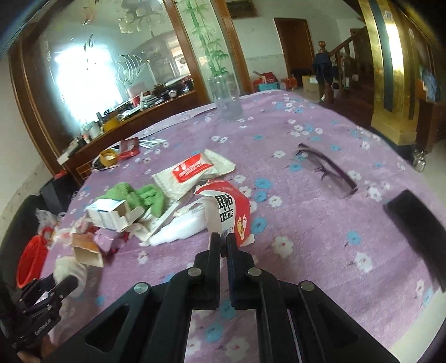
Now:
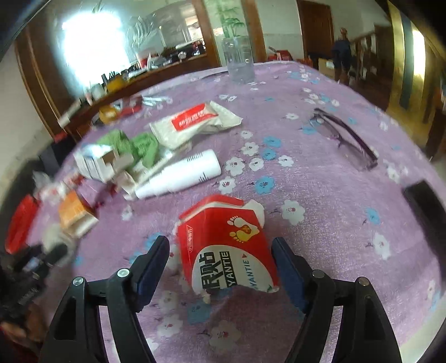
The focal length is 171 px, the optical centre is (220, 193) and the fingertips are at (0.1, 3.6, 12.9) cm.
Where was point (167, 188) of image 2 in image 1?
[177, 235]
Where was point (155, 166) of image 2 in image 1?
[163, 216]
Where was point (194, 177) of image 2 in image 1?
[199, 225]
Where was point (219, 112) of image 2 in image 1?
[214, 161]
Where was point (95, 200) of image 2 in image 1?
[110, 247]
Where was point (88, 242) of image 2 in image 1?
[108, 284]
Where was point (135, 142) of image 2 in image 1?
[141, 193]
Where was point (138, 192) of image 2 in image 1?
[151, 240]
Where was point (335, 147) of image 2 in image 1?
[319, 179]
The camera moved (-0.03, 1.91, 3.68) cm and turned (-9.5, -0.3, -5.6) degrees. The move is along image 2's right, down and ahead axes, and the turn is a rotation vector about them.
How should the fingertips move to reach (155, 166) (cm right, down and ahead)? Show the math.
Same point in image 1: (163, 216)
Lens distortion: too large to triangulate
Estimated depth ≈ 21.2 cm
Right of the camera ≈ -8.5 cm
Down from the camera ≈ -3.4 cm
Offset = (right, down, depth) - fingertips = (-8.5, -3.4, 21.2) - (0.1, 3.6, 12.9) = (-8.6, -7.0, 8.3) cm
If I closed now, would that point be between the fingertips? no
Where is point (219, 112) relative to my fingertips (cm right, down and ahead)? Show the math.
Same point in image 1: (214, 161)
Lens distortion: too large to triangulate
Estimated depth ≈ 23.7 cm
Right of the camera ≈ -0.1 cm
Down from the camera ≈ -12.0 cm
Offset = (right, down, depth) - fingertips = (-0.1, -12.0, 23.7) - (0.1, 3.6, 12.9) = (-0.2, -15.6, 10.8) cm
If I closed now, would that point be between the fingertips? no
